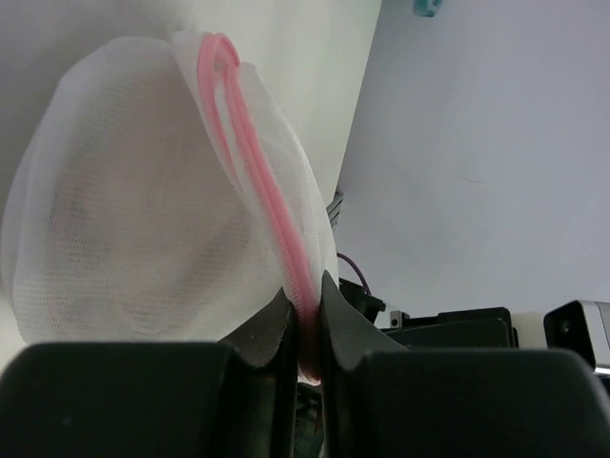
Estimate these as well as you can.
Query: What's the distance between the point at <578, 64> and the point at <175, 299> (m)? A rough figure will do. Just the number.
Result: 0.69
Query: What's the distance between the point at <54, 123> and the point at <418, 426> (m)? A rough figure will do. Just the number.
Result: 0.20
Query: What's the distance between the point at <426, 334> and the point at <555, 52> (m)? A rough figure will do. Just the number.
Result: 0.58
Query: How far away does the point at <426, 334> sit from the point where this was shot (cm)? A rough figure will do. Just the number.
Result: 25
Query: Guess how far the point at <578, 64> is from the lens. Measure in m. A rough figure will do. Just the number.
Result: 0.58
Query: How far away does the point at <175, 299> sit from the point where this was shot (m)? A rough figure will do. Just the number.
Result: 0.21
